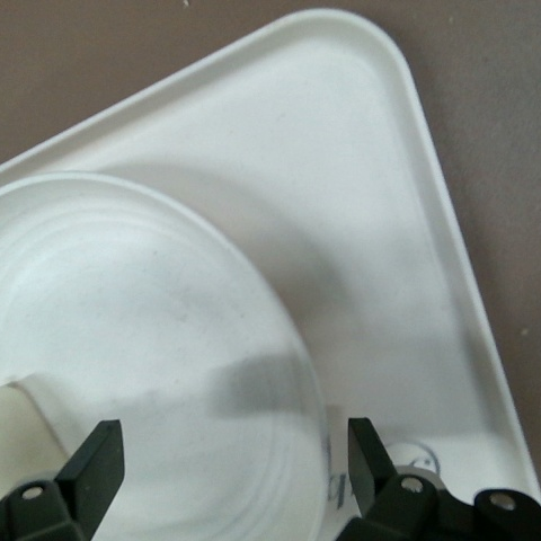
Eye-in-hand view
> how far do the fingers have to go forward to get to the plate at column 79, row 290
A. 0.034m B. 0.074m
A.
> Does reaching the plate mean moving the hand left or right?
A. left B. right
A.
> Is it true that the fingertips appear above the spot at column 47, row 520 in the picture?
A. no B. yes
B.
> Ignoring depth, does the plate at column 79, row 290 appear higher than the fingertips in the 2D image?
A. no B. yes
B.
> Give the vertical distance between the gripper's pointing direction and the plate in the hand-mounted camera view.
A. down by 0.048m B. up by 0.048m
B.
